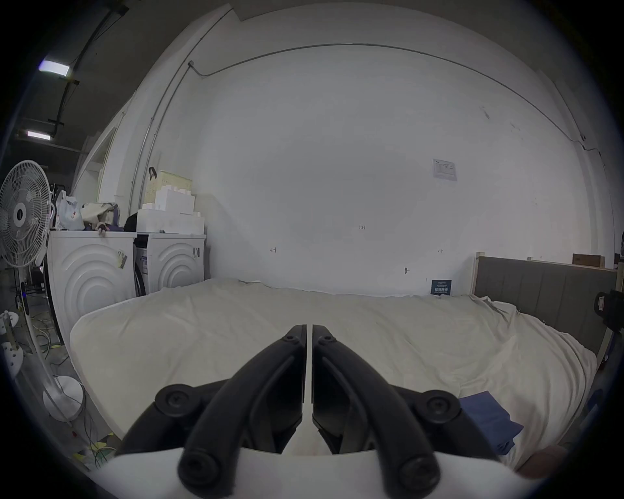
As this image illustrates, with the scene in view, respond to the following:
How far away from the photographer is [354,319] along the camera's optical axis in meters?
0.739

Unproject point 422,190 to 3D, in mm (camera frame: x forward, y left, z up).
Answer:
(1155, -804, 437)

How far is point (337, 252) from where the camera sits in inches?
50.49

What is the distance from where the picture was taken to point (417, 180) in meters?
1.159

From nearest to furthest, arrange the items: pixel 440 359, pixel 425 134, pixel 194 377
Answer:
pixel 194 377 → pixel 440 359 → pixel 425 134

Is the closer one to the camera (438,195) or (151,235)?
(151,235)

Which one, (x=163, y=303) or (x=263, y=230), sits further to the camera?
(x=263, y=230)

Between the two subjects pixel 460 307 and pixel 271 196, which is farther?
pixel 271 196

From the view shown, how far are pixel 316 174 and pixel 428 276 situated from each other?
1121 mm

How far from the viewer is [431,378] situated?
0.331m

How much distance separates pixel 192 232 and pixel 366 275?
1.363m

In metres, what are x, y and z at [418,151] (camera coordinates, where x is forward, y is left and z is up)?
(1.142, -0.823, 0.763)

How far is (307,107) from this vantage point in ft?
4.222

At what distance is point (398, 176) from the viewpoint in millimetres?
1185

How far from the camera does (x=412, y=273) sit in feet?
3.887

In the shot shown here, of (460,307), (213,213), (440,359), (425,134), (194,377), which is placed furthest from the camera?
(213,213)

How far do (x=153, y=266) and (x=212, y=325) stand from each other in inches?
27.45

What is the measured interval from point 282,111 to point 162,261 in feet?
5.044

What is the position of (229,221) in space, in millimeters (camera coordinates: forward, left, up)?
(1442, 698, 246)

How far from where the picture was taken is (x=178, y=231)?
3.626ft

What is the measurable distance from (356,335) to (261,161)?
1421mm

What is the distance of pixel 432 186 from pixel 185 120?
2788mm

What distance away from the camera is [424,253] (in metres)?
1.168
